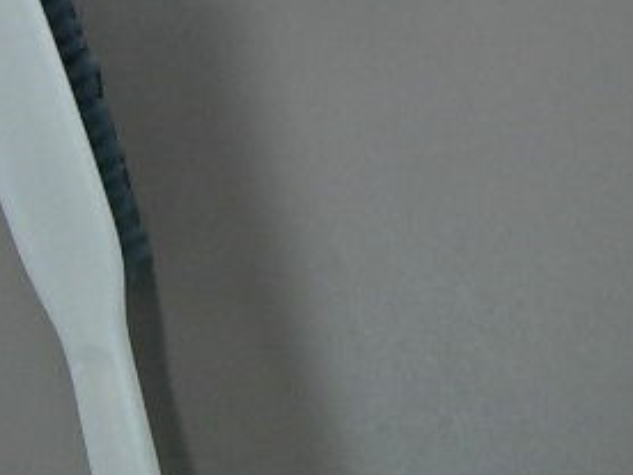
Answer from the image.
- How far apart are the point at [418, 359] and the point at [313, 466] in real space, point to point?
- 2.6in
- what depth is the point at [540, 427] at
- 17.9in
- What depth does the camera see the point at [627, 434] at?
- 17.8in
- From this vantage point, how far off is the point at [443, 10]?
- 16.6in
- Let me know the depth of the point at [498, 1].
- 16.4in
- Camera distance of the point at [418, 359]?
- 17.8in
